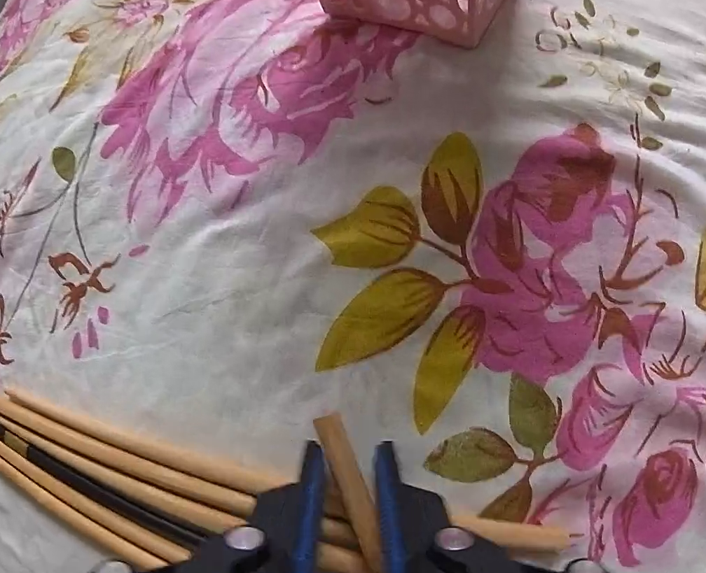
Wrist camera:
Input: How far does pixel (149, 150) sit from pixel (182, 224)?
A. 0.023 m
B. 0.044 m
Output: B.
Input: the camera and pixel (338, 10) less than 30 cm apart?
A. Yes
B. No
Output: A.
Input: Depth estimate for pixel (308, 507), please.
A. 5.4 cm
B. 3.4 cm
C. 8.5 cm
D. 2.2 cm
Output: C.
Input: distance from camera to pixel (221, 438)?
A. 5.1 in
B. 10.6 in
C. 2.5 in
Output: A.
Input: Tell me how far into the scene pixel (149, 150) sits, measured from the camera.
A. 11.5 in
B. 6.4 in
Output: B.
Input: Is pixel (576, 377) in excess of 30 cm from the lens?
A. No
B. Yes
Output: A.
